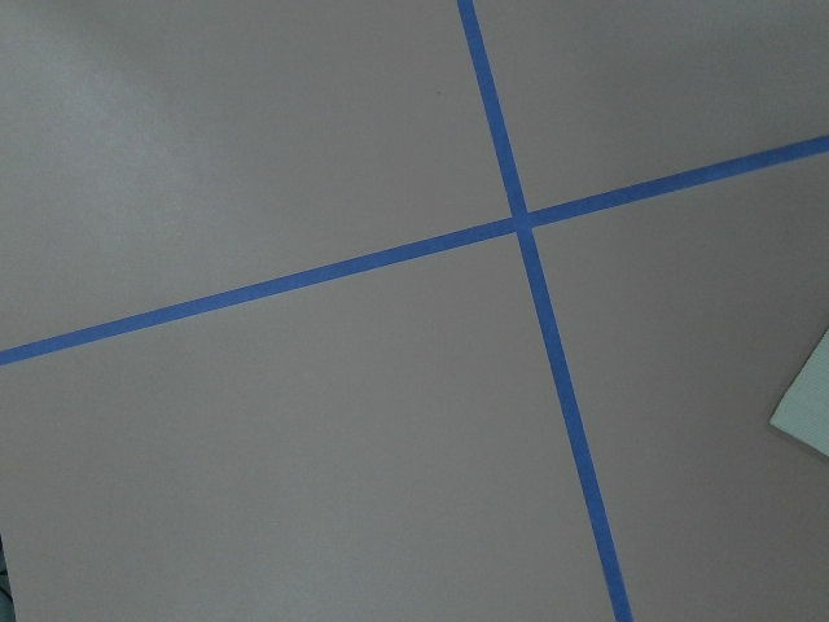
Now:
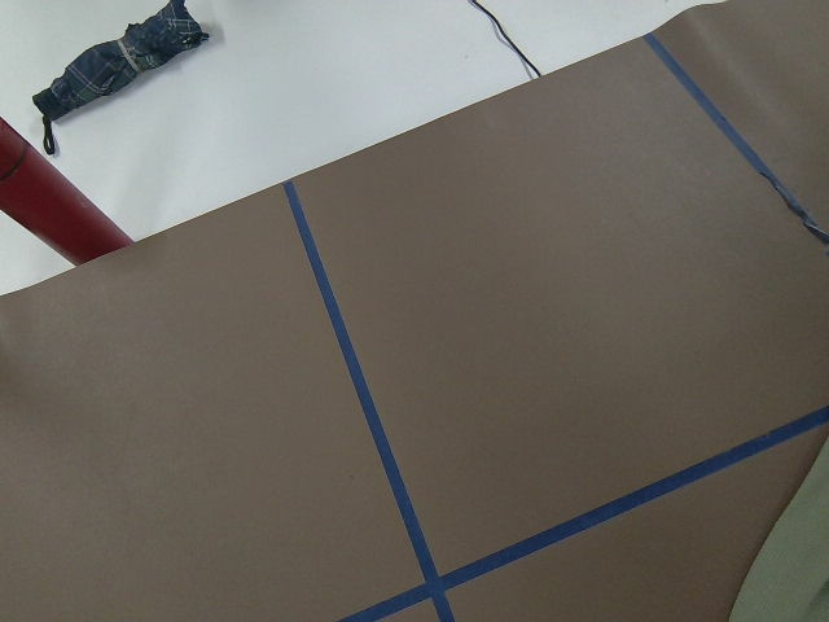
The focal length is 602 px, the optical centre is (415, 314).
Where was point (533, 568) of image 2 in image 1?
[639, 215]
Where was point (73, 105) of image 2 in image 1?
out of view
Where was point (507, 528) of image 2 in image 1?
[617, 169]
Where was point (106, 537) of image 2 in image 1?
[148, 129]
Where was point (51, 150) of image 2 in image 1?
out of view
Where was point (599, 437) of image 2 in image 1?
[753, 78]
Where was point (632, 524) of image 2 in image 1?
[768, 182]
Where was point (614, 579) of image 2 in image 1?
[731, 238]
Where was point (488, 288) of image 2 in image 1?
out of view
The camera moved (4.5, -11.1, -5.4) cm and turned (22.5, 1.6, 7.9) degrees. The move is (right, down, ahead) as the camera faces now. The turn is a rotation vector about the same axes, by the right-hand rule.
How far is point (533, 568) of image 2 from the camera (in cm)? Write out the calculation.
Match in image 1: (639, 215)
Lens distortion: small
With the camera's turn undone = (639, 215) rotated by (-22.5, -1.6, -7.9) degrees = (622, 425)
Shift in y = 425 − 568 = -143 px
Pixels from centre = 425 − 314 = 111 px
Depth = (focal length × move down − pixels from centre × move ahead) ÷ shift = (602 × (-11.1) − 111 × (-5.4)) ÷ (-143) = (-6682.2 − (-599.4)) ÷ (-143) = -6082.8 ÷ (-143) = 42.5 cm
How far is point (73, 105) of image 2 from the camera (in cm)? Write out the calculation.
Match in image 1: out of view, so can't triangulate
Depth ≈ 83.9 cm
